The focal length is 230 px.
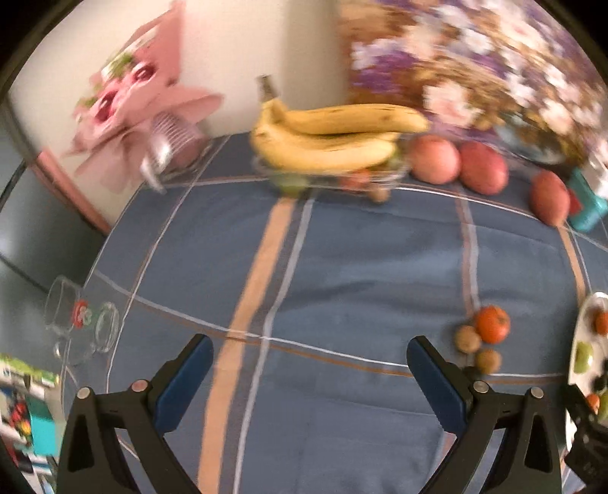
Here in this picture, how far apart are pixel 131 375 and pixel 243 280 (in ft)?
0.667

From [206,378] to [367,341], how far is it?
0.161 metres

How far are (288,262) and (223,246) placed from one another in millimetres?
92

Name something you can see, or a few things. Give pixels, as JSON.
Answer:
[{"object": "clear glass jar", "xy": [78, 323]}]

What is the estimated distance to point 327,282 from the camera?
22.9 centimetres

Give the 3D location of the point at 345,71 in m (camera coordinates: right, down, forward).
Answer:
(0.053, -0.269, 0.234)

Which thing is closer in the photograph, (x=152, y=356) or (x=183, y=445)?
(x=183, y=445)

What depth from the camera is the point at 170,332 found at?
9.16 inches

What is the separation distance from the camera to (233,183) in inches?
13.36

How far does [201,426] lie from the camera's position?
175 millimetres

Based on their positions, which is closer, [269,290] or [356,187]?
[269,290]

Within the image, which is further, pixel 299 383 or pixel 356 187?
pixel 356 187

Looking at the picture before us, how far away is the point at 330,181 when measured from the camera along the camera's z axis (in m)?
0.254

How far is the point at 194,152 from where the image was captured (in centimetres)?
38.4

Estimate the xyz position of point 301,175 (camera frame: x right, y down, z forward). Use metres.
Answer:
(-0.006, -0.103, 0.251)

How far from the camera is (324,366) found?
19.1cm

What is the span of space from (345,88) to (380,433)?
456mm

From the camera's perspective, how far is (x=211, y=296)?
246mm
